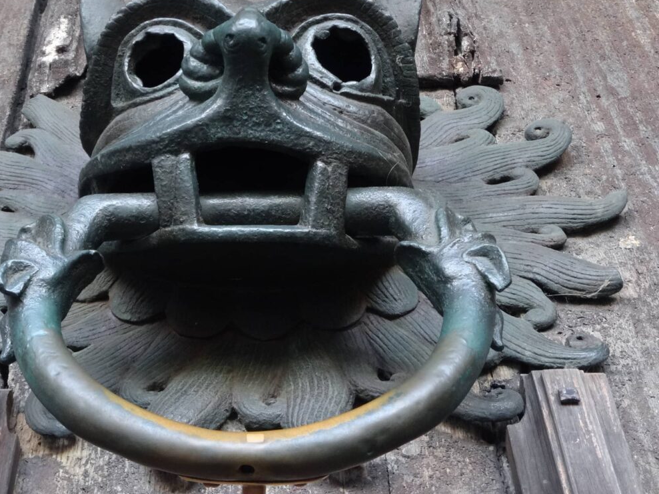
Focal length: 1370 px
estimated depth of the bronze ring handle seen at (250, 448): 77.5 centimetres.
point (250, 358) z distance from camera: 102.6 centimetres.
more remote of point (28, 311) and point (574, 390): Point (574, 390).
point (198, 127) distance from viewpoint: 92.0 centimetres.
